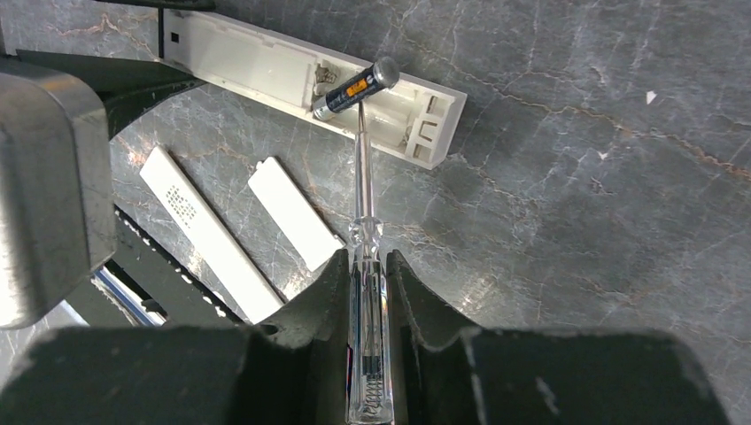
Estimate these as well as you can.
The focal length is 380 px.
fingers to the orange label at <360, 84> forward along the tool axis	4.5 centimeters
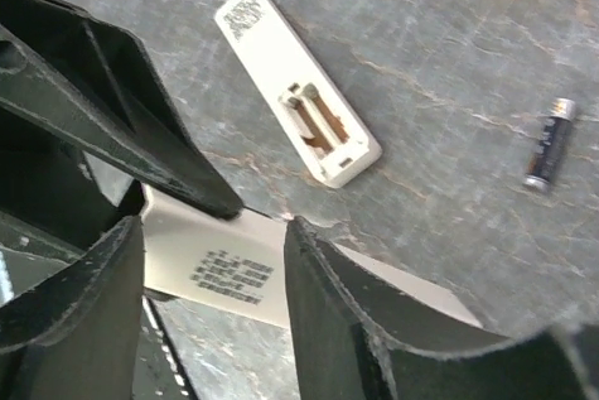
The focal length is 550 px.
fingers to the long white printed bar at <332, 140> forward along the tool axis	11.8 centimeters
